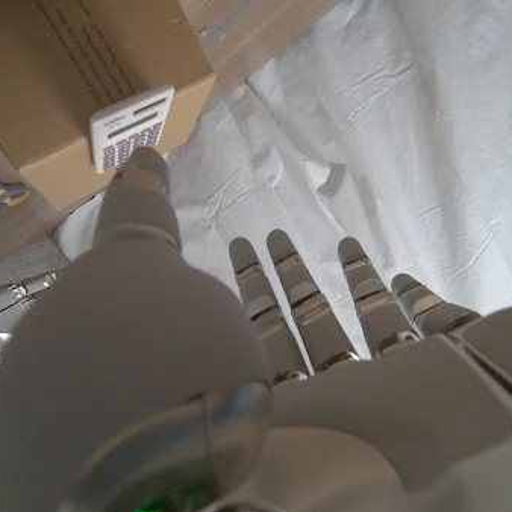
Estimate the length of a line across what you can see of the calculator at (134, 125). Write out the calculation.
True size ≈ 5.7 cm
Opposite edges: (91, 146), (169, 110)
Size in pixels = √((169 − 91)² + (146 − 110)²) = 86 px
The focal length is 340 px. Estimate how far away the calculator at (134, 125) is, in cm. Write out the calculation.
Depth = focal length × true size ÷ size in pixels = 340 × 5.7 ÷ 86 = 22.5 cm
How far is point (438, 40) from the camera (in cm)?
57.2
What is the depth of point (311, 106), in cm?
67.8
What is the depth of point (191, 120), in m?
0.326
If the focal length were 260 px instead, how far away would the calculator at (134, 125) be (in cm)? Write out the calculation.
Depth = focal length × true size ÷ size in pixels = 260 × 5.7 ÷ 86 = 17.2 cm
